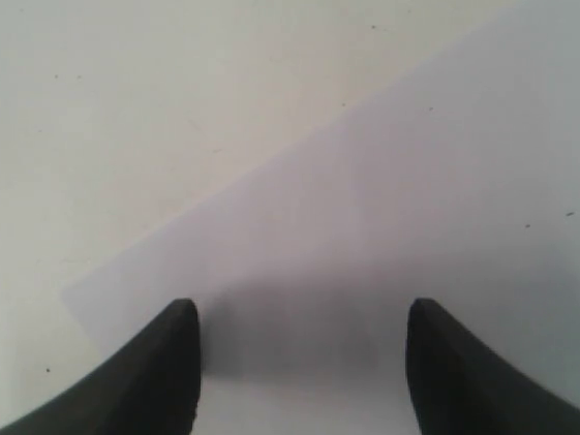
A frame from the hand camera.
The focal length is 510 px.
What's the distance from my viewpoint to the paper seen at (433, 212) in inches? -> 5 in
How far apart are the point at (472, 121) and the paper seen at (433, 212) in real space, point to point in inches? -> 1 in
Give the depth of the point at (178, 336) relative to the camera. (in inches) -> 4 in
For the point at (536, 386) and the point at (12, 75), which is farther from the camera? -> the point at (12, 75)
Does the camera see the point at (170, 339) from a shorter distance than the point at (86, 101)? (Y/N) -> Y
Between the point at (12, 75) and the point at (552, 103), how far is it in inches? -> 6 in
Find the depth of the point at (552, 103). (in inches) -> 6 in
Along the viewing direction, how far away is the point at (472, 121) in inches? -> 6 in
